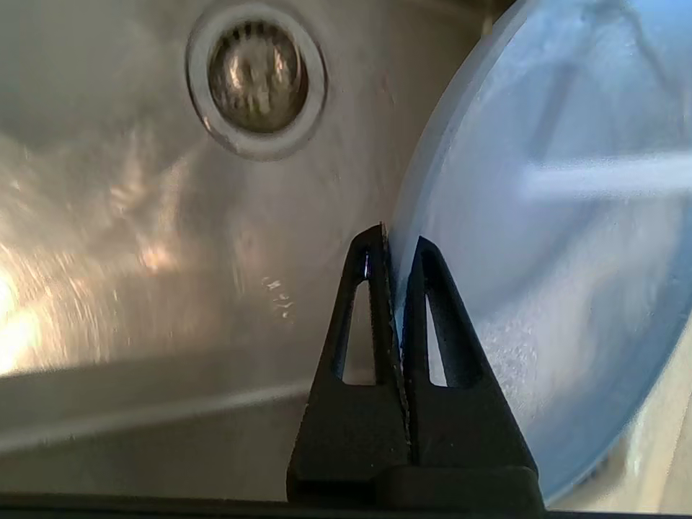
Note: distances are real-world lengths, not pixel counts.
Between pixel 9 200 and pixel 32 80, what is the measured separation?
78 mm

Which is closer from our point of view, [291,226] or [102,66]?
[102,66]

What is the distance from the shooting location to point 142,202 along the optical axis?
353 mm

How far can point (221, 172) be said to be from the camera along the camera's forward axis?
383 millimetres

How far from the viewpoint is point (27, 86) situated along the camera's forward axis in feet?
0.972

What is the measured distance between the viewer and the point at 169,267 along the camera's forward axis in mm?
376

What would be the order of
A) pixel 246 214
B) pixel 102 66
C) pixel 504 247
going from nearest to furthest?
pixel 504 247 < pixel 102 66 < pixel 246 214

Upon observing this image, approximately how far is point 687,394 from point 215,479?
43.2 cm

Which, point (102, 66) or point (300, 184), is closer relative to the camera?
point (102, 66)

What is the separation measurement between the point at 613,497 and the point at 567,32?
38.6 cm

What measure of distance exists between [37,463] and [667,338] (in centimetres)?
39.6

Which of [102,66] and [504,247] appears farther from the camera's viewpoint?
[102,66]

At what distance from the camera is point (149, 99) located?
340 mm

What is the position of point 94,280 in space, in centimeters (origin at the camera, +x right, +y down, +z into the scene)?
(-18.6, 1.6, 34.6)

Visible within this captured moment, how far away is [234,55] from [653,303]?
1.080 feet

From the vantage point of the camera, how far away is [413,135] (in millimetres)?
482

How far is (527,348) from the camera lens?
0.190 meters

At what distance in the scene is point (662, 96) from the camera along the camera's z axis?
6.98 inches

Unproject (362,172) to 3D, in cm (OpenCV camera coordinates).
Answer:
(1.6, -8.4, 46.0)

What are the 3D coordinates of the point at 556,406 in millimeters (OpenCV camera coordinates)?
(91, 63, 202)

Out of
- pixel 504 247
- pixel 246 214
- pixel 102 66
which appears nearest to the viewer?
pixel 504 247

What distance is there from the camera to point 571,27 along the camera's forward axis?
147mm

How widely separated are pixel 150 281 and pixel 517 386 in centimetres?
28.8
